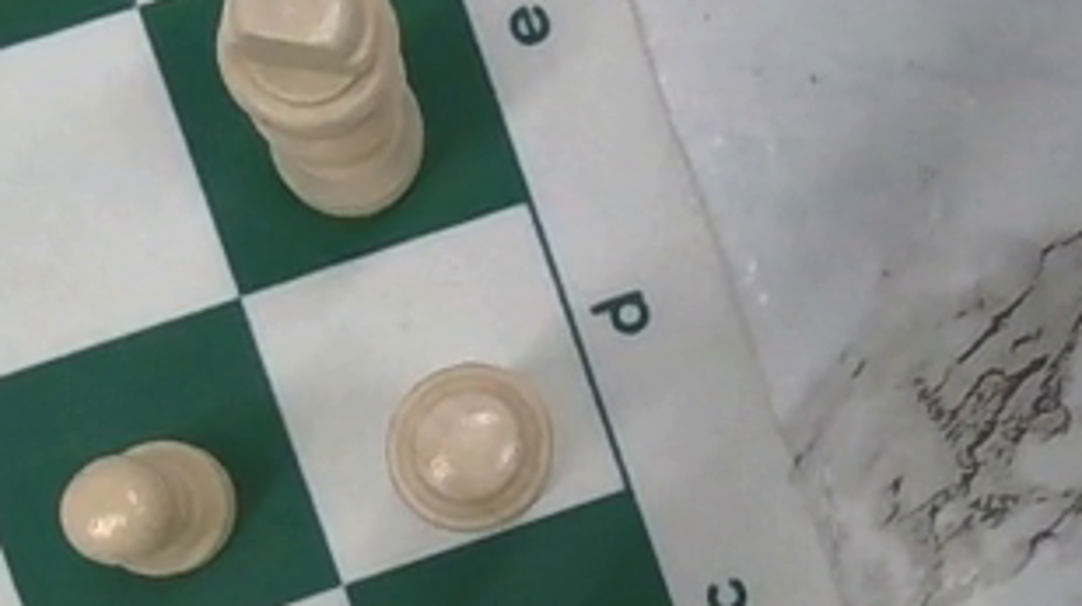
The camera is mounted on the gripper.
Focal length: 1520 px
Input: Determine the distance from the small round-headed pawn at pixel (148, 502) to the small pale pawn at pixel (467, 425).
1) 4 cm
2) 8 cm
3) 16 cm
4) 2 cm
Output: 1) 4 cm
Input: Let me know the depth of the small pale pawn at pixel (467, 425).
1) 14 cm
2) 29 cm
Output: 1) 14 cm
